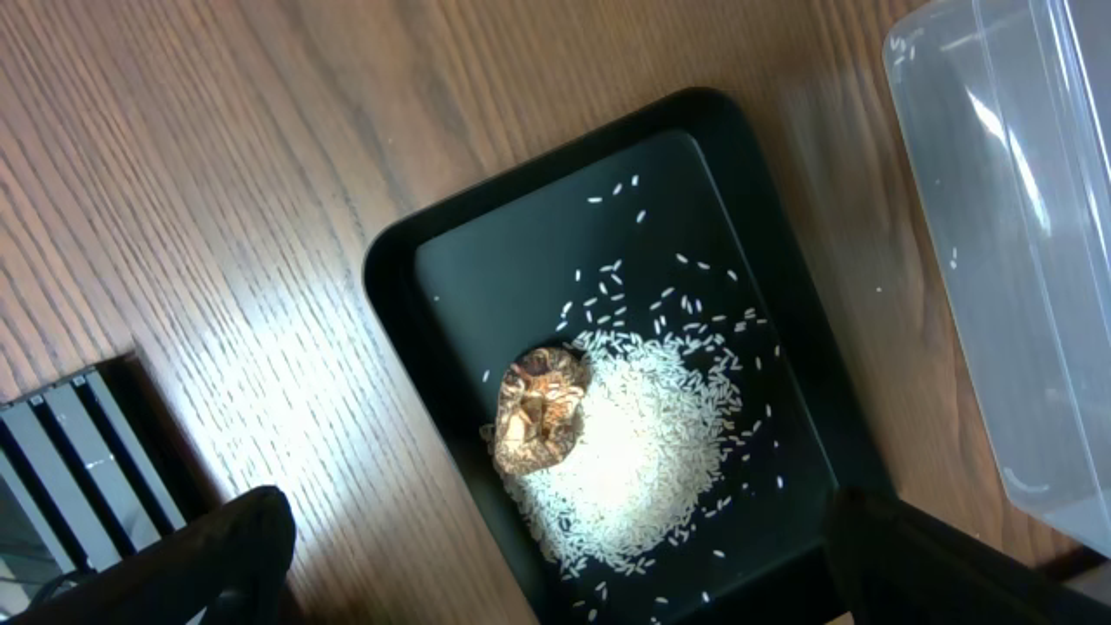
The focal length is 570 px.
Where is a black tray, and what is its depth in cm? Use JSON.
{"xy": [473, 263], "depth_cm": 28.4}
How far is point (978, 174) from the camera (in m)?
0.266
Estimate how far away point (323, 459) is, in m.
0.290
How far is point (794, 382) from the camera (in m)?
0.310
